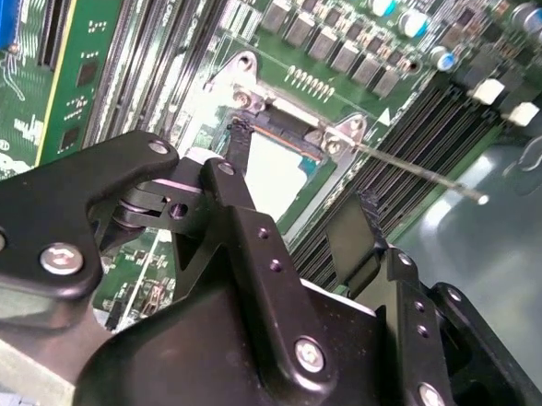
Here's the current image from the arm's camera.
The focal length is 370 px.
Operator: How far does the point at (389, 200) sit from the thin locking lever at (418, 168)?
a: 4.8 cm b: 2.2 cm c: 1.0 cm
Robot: b
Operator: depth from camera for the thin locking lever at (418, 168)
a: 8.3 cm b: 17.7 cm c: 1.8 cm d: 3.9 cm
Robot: b
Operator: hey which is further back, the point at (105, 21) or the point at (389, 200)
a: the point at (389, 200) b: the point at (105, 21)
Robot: a
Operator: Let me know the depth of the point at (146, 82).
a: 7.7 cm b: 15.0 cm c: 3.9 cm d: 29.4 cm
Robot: b
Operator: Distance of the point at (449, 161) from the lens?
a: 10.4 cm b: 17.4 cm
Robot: b
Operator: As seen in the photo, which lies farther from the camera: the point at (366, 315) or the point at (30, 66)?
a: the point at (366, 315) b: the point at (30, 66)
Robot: b
